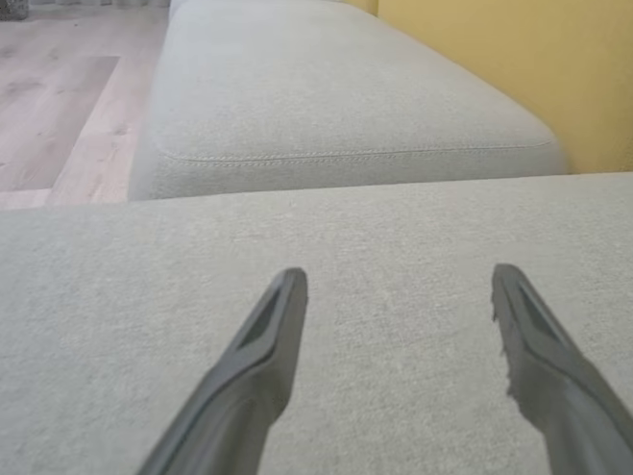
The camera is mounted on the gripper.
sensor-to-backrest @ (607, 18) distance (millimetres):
567
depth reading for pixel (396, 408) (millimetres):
194
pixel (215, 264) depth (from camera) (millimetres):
286
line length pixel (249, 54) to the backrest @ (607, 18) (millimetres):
527
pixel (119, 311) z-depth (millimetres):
255
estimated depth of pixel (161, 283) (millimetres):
274
